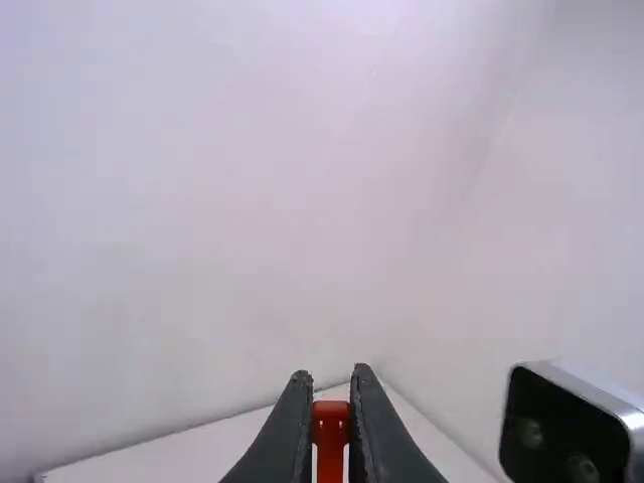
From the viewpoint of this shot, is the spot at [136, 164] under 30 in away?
yes
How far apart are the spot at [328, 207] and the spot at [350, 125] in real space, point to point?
It's about 5.3 in.
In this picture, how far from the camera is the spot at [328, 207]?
It's 25.5 in away.
